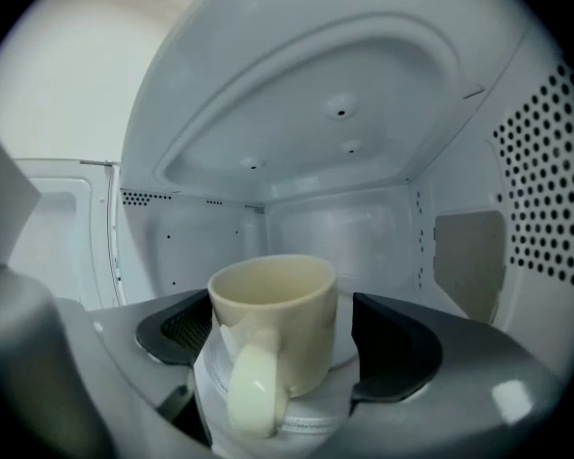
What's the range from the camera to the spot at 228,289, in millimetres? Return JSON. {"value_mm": 87}
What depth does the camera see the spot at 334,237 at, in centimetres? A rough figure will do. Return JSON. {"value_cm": 28}
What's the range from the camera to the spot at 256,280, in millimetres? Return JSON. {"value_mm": 98}
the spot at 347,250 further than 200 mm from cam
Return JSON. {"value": true}
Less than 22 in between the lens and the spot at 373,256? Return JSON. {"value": true}
